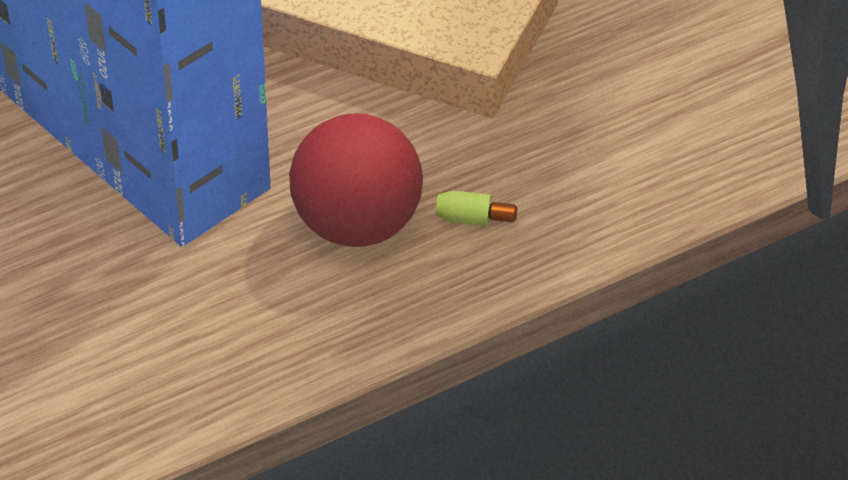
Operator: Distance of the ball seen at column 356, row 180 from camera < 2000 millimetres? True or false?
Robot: true
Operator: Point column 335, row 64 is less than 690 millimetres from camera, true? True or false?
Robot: false
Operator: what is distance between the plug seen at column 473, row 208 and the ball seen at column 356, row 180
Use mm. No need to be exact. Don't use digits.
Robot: seventy-five millimetres
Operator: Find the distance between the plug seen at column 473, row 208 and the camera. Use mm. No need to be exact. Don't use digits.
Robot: one thousand thirty-five millimetres
